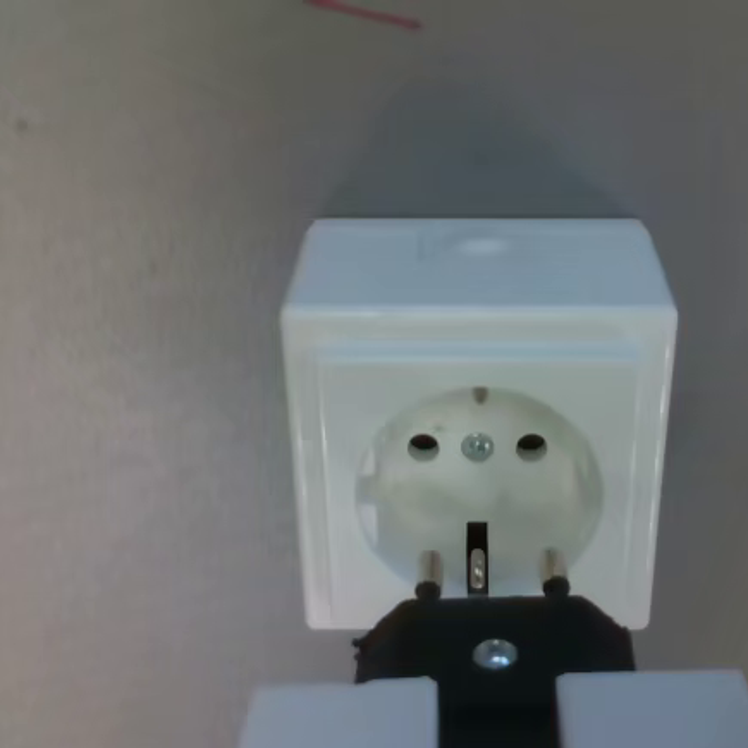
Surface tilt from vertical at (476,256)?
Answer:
~2 degrees
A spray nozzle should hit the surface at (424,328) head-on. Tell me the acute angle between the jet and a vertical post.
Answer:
~32 degrees
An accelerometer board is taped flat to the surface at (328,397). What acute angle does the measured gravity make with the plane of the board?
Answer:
~85 degrees
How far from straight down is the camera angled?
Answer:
~24 degrees
